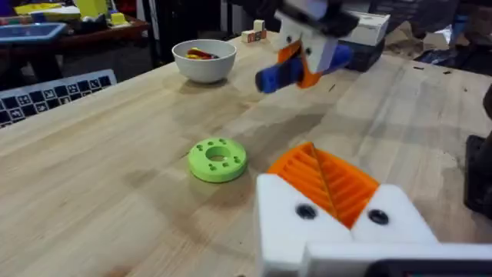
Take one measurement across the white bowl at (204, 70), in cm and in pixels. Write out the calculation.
Actual size ~ 13.1 cm
Edges: (175, 61), (234, 61)
Size in pixels = 234 - 175 = 59 px
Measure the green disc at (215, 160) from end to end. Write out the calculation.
Actual size ~ 8.6 cm
Edges: (188, 160), (246, 160)
Size in pixels = 246 - 188 = 58 px
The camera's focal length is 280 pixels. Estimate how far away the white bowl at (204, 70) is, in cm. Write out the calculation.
Depth = focal length * actual size / size in pixels = 280 * 13.1 / 59 = 62.2 cm
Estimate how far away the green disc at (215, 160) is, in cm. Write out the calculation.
Depth = focal length * actual size / size in pixels = 280 * 8.6 / 58 = 41.5 cm
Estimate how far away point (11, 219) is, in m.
0.346
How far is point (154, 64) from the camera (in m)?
2.909
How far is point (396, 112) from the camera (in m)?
0.590
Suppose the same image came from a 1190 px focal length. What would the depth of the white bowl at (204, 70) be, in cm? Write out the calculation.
Depth = focal length * actual size / size in pixels = 1190 * 13.1 / 59 = 264.2 cm
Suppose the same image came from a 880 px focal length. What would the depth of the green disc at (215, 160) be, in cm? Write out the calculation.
Depth = focal length * actual size / size in pixels = 880 * 8.6 / 58 = 130.5 cm
